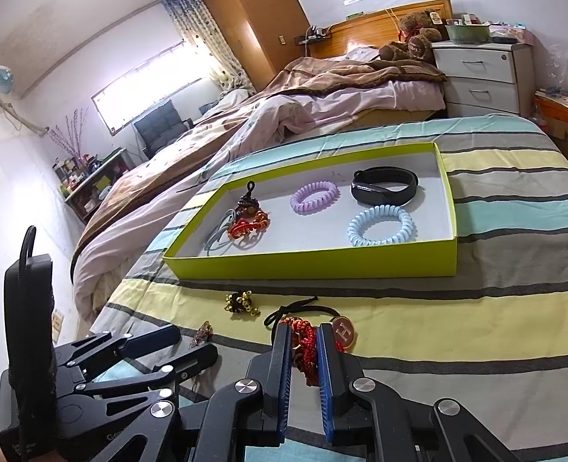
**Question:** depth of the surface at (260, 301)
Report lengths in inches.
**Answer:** 8.5 inches, roughly.

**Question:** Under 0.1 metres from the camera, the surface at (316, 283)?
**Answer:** no

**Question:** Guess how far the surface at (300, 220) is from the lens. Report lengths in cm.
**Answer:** Close to 28.0 centimetres.

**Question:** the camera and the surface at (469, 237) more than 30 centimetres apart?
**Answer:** no

